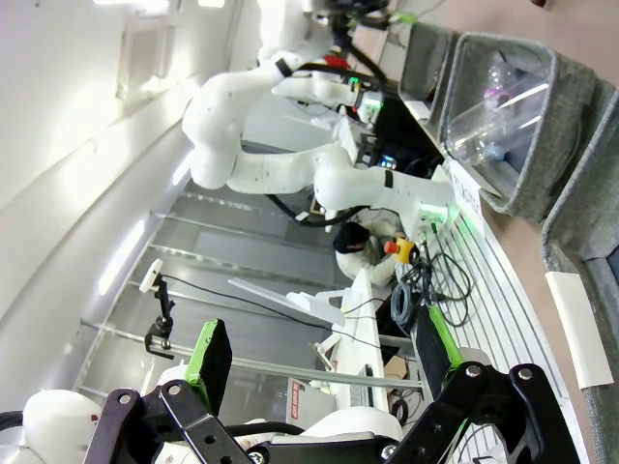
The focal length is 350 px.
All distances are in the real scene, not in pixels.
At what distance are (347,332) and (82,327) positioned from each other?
2.774 meters

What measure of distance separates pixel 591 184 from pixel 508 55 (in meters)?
0.340

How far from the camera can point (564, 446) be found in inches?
2.36

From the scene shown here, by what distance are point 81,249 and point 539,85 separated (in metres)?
3.130

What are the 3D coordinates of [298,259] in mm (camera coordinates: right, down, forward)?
(-151, 270, 4743)

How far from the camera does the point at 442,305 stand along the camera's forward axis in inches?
35.30

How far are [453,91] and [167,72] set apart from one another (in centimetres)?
347.0

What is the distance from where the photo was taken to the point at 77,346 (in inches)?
102.24

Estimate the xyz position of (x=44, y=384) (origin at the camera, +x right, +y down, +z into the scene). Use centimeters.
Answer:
(-214.3, 117.3, 209.9)

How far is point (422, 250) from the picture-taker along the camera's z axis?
3.476 ft

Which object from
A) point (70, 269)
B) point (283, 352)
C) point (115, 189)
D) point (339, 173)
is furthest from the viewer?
point (283, 352)

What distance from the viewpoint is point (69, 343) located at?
2.490 m

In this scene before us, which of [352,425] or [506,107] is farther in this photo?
[506,107]

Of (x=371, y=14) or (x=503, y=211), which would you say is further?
(x=371, y=14)

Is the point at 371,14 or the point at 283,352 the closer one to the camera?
the point at 371,14

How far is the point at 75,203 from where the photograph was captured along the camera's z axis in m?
2.244

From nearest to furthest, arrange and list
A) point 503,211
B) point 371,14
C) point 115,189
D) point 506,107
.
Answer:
point 503,211 < point 506,107 < point 371,14 < point 115,189

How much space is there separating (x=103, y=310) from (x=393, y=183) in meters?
3.148

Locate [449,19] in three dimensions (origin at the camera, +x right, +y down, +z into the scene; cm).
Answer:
(39.8, -62.6, 81.2)

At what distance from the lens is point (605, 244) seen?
0.285 m

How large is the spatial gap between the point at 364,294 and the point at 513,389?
45.80 inches

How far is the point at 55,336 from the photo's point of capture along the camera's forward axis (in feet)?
7.421

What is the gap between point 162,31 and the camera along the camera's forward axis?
2.711 meters
